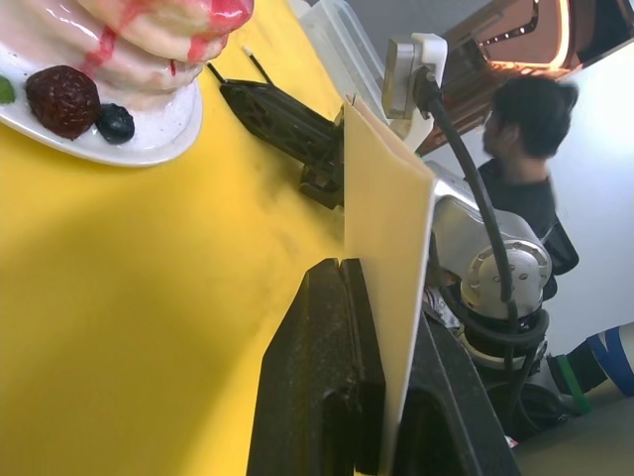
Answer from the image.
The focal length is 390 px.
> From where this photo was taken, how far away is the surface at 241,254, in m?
0.184
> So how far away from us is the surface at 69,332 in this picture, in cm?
10.6
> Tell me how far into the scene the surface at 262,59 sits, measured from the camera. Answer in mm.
313
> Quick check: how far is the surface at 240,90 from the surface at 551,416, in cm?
30.6
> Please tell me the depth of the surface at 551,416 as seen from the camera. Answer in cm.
27.5
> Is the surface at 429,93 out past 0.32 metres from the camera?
No
